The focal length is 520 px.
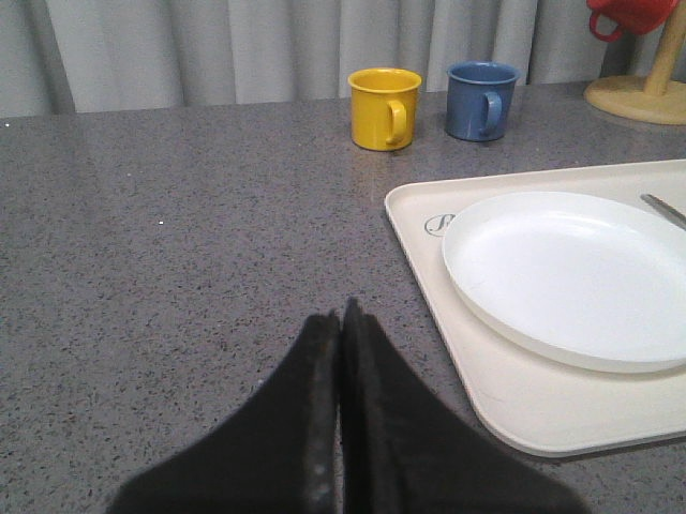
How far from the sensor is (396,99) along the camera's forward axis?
0.53 metres

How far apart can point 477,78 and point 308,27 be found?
233 millimetres

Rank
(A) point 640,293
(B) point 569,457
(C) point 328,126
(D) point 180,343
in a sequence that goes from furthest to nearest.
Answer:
(C) point 328,126
(A) point 640,293
(D) point 180,343
(B) point 569,457

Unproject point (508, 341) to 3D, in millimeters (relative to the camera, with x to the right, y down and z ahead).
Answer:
(102, 67, 328)

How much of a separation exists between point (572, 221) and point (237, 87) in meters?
0.46

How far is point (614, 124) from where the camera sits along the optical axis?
2.073 feet

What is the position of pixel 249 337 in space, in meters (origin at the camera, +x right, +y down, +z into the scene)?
(-0.060, 0.066, 0.334)

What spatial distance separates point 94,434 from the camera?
0.28 metres

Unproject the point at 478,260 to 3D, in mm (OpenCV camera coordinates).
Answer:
(102, 21, 398)

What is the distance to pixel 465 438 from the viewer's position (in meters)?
0.07

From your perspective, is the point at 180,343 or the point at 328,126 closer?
the point at 180,343

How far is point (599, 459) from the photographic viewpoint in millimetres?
261

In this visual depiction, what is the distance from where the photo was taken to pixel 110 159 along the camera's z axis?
0.56 meters

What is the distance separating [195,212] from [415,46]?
40.9 cm

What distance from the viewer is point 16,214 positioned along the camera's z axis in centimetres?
46.4

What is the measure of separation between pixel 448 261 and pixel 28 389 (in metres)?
0.28

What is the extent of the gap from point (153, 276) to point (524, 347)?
26.1cm

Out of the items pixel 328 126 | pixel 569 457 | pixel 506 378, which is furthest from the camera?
pixel 328 126

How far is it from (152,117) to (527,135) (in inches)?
17.90

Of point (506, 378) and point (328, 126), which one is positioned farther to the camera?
point (328, 126)

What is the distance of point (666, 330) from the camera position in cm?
33.3

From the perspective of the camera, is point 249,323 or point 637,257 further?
point 637,257

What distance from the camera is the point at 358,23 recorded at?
67.2 cm
